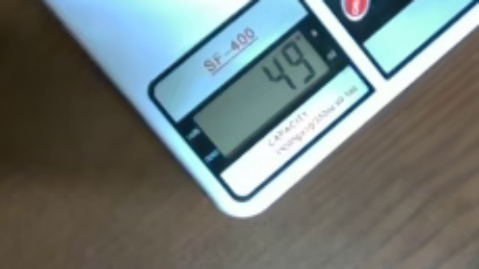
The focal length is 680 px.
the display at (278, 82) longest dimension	0.05 m.
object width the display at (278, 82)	0.02 m.
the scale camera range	0.25 m.
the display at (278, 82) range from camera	0.25 m.
